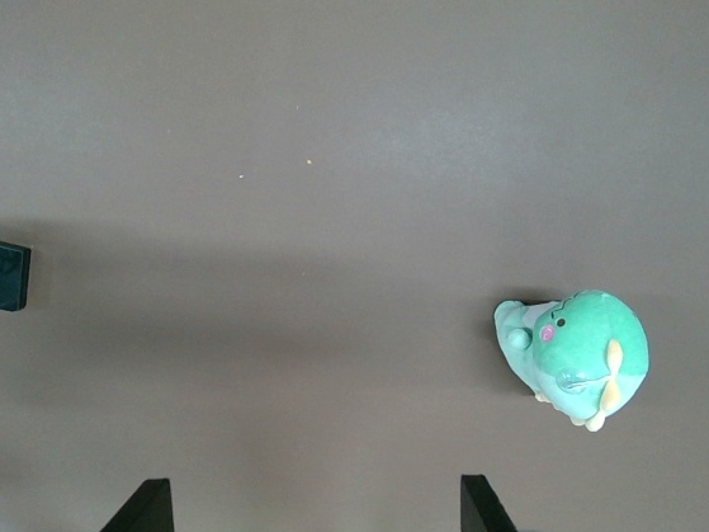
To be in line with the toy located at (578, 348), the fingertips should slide 22.3 centimetres right.
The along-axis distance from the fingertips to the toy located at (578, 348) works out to 28.0 centimetres.
